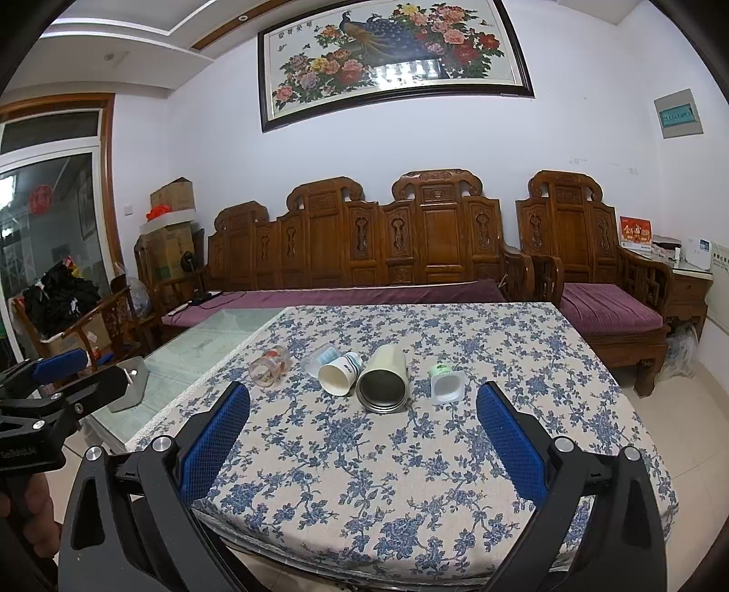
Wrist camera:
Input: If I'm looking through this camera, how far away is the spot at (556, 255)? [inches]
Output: 51.5 inches.
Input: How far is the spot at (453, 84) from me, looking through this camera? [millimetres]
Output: 1213 millimetres.
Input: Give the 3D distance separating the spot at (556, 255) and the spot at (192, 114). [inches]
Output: 118.2 inches.
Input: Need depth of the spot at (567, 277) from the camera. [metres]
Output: 1.295 metres.
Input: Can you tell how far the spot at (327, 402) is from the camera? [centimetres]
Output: 52.3 centimetres.
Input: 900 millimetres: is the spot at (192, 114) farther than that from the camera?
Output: Yep.
